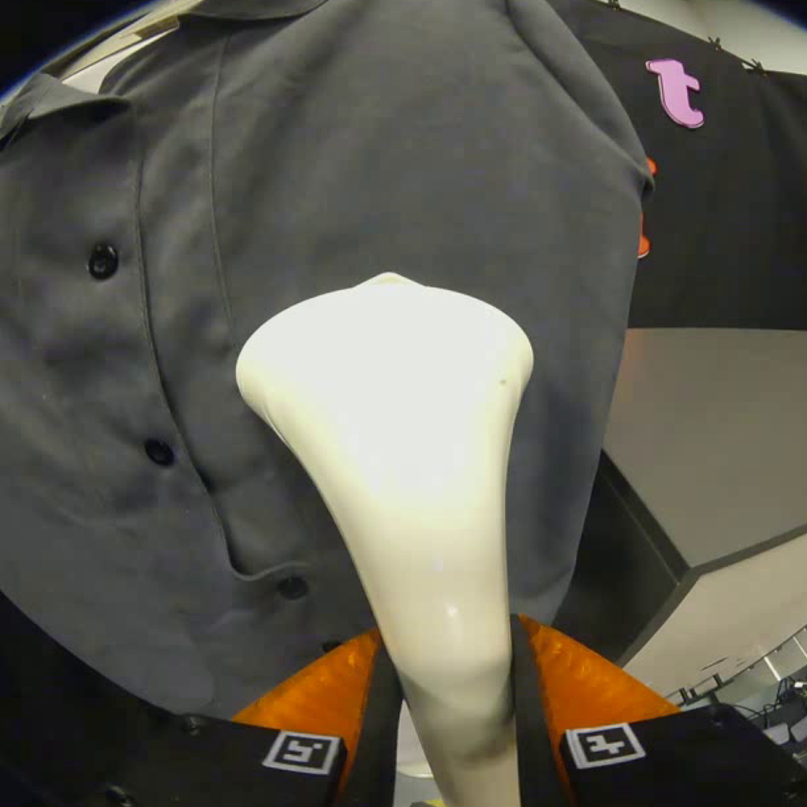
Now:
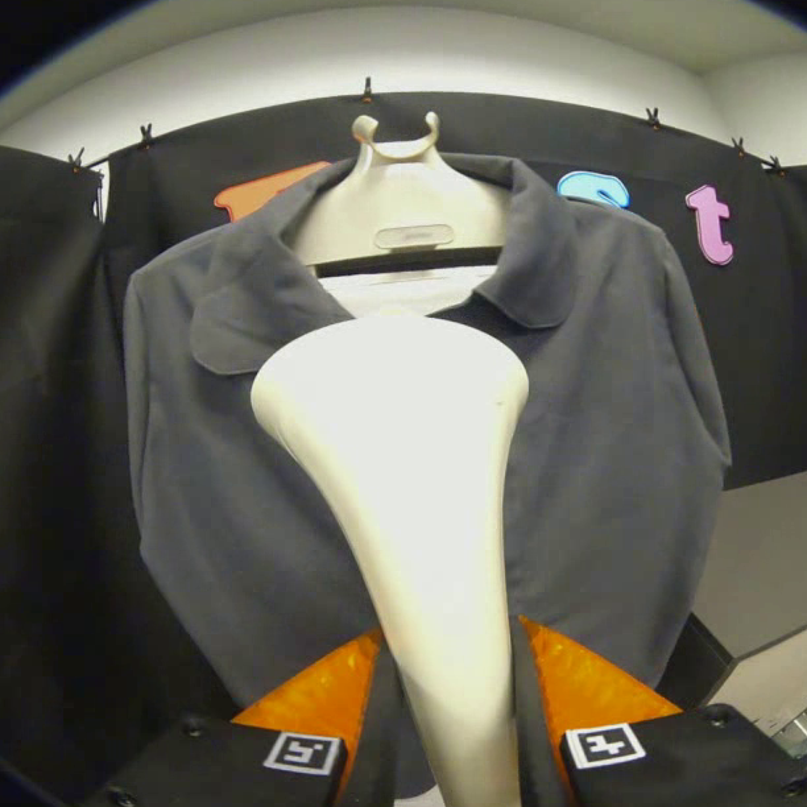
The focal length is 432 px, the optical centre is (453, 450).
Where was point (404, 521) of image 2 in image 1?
moved
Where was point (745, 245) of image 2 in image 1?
[717, 120]
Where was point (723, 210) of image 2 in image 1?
[692, 82]
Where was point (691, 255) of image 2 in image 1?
[650, 112]
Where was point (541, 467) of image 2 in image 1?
[224, 158]
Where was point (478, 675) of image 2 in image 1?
moved
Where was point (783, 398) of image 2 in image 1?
[759, 278]
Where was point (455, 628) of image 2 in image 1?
moved
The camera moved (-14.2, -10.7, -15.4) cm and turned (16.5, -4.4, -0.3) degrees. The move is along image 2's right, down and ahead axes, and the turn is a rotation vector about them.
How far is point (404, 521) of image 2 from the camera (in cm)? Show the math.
In image 1: it moved, so can't triangulate
Estimated depth ≈ 11.7 cm
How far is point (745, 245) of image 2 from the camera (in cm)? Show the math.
In image 1: (717, 120)
Lens distortion: too large to triangulate
Estimated depth ≈ 105.0 cm
